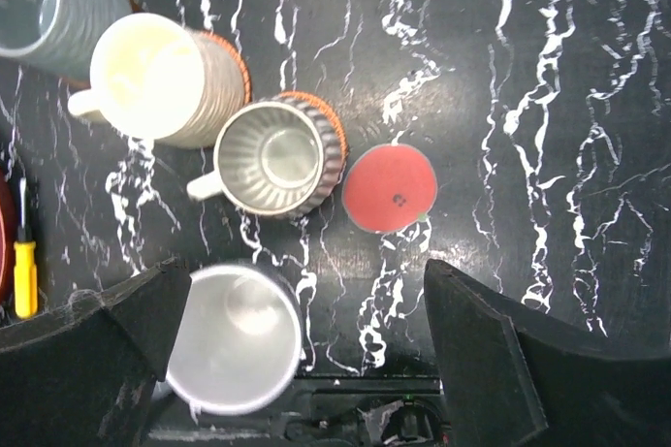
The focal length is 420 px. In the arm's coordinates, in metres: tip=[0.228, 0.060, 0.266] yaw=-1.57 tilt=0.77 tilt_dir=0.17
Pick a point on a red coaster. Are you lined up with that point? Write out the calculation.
Red coaster: pixel (389, 195)
Going straight down, the gripper lands at: (356, 207)
Offset right in the image ≈ 0.031 m
Offset up in the image ≈ 0.012 m
Image right, in the arm's axes = (cos(yaw), sin(yaw)) = (cos(-1.57), sin(-1.57)) = (0.001, -1.000)
Image up, in the arm's axes = (-sin(yaw), cos(yaw)) = (1.000, 0.001)
Move = offset right * image right + offset up * image up = 0.031 * (0.001, -1.000) + 0.012 * (1.000, 0.001) = (0.012, -0.031) m
New position = tip + move = (0.228, 0.060) + (0.012, -0.031) = (0.240, 0.029) m
Distance to move = sqrt(0.012^2 + (-0.031)^2) = 0.033 m
Lined up (within 0.02 m)? 0.033 >= 0.02, so no
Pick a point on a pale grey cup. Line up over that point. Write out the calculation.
Pale grey cup: pixel (238, 347)
Going straight down, the gripper lands at: (356, 207)
Offset right in the image ≈ -0.046 m
Offset up in the image ≈ -0.055 m
Image right, in the arm's axes = (cos(yaw), sin(yaw)) = (cos(-1.57), sin(-1.57)) = (0.001, -1.000)
Image up, in the arm's axes = (-sin(yaw), cos(yaw)) = (1.000, 0.001)
Move = offset right * image right + offset up * image up = -0.046 * (0.001, -1.000) + (-0.055) * (1.000, 0.001) = (-0.055, 0.046) m
New position = tip + move = (0.228, 0.060) + (-0.055, 0.046) = (0.173, 0.106) m
Distance to move = sqrt((-0.055)^2 + 0.046^2) = 0.072 m
Lined up before moving (within 0.02 m)? 0.072 >= 0.02, so no
